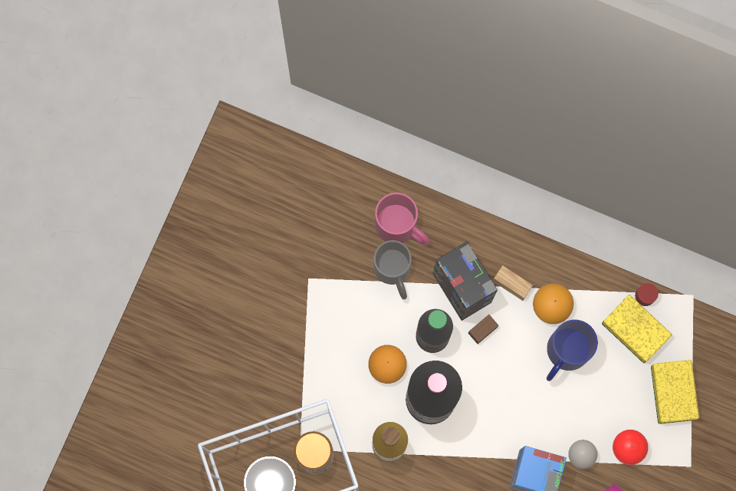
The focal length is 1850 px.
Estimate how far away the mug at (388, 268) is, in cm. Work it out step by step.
True size ≈ 6.3 cm
Endpoints: (373, 266), (408, 271)
Size in pixels = √((408 - 373)² + (271 - 266)²) = 35 px
Distance from the camera = focal length · true size / size in pixels = 1850 · 6.3 / 35 = 333.0 cm
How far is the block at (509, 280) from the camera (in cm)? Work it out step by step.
True size ≈ 6.3 cm
Endpoints: (498, 273), (528, 293)
Size in pixels = √((528 - 498)² + (293 - 273)²) = 36 px
Distance from the camera = focal length · true size / size in pixels = 1850 · 6.3 / 36 = 323.8 cm
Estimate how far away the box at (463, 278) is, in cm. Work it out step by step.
True size ≈ 11.6 cm
Endpoints: (447, 253), (481, 308)
Size in pixels = √((481 - 447)² + (308 - 253)²) = 65 px
Distance from the camera = focal length · true size / size in pixels = 1850 · 11.6 / 65 = 330.2 cm
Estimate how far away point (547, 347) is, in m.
3.27
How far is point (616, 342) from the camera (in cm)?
328.2
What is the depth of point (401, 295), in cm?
323.7
